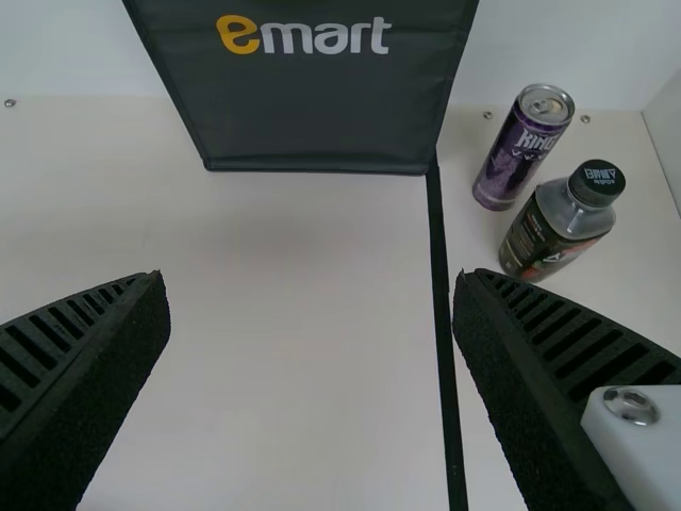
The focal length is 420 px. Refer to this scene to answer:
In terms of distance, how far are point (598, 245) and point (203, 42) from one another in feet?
1.612

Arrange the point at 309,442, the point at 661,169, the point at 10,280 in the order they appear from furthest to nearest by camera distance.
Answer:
1. the point at 661,169
2. the point at 10,280
3. the point at 309,442

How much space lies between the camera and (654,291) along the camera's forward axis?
1.575 feet

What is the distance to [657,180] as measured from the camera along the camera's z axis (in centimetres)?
55.0

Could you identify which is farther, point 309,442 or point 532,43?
point 532,43

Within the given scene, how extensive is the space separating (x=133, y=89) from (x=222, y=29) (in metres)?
0.313

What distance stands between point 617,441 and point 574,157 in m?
0.603

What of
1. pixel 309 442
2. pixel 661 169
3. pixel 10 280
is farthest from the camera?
pixel 661 169

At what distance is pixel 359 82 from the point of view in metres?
0.416

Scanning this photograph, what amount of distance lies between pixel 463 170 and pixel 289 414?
370mm

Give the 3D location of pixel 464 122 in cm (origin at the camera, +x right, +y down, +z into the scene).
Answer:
(17.4, -18.7, 59.0)

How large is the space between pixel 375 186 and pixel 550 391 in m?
0.483

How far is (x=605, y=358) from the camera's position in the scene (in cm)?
7.4

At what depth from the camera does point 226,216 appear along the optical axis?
20.45 inches

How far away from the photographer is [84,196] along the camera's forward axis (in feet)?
1.744

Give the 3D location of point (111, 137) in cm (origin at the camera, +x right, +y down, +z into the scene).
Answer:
(-31.9, -16.2, 57.5)

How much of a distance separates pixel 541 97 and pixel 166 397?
479 millimetres

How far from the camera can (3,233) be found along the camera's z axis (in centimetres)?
50.8

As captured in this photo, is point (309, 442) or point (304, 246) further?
point (304, 246)

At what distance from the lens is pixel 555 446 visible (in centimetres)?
6.3

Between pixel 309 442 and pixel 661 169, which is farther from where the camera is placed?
pixel 661 169

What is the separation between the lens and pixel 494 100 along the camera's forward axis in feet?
1.960

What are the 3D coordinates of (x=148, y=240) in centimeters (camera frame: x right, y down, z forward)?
(-23.3, -1.8, 50.4)
